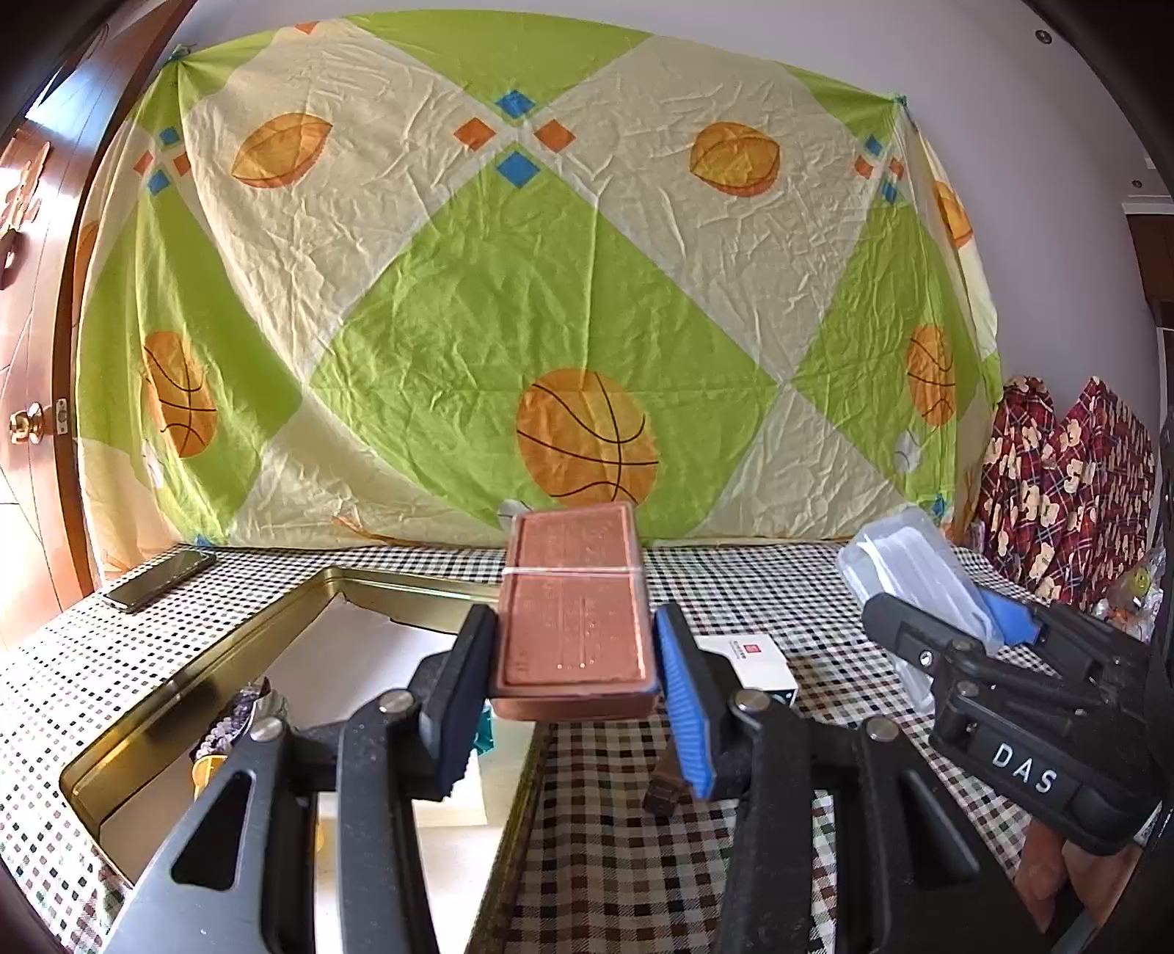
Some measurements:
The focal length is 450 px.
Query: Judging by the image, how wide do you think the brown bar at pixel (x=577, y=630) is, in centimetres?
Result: 4.0 cm
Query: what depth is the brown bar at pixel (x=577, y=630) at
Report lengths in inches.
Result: 4.5 in
